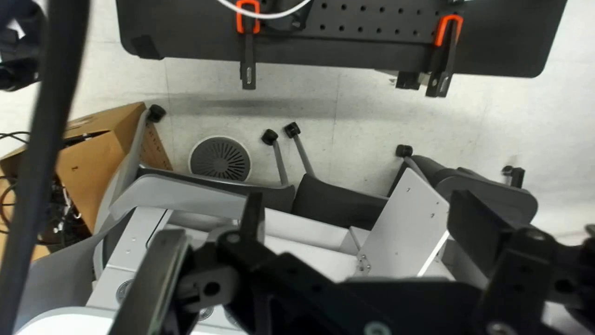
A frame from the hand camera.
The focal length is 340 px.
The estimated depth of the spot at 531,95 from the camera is 1411 mm.
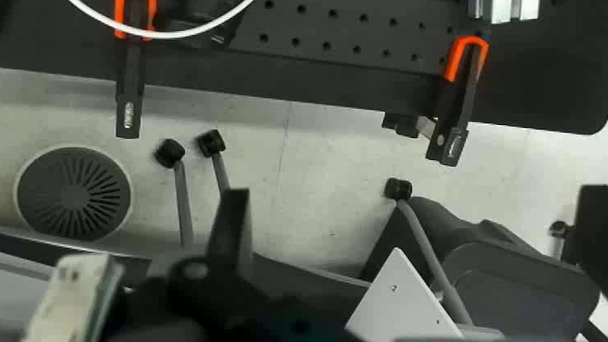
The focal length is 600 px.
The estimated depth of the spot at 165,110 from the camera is 1252 mm.
